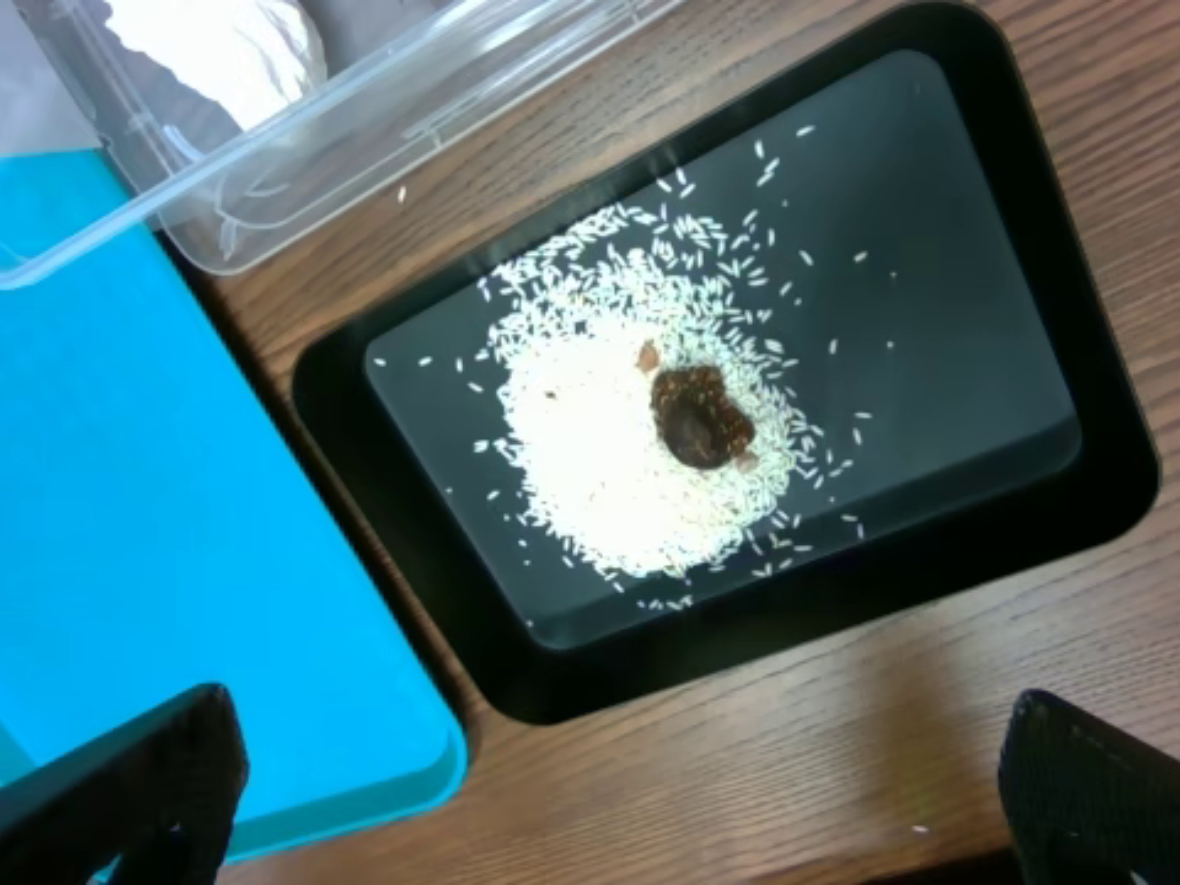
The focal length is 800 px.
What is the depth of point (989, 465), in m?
0.31
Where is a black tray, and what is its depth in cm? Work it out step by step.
Location: (1004, 478)
Opposite edges: (360, 508), (1078, 247)
Apparent size = √((1078 - 360)² + (508 - 247)²) = 764 px
Physical size ≈ 28.3 cm
Depth = focal length · physical size / apparent size = 800 · 28.3 / 764 = 29.6 cm
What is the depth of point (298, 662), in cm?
40.7
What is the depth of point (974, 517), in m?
0.31
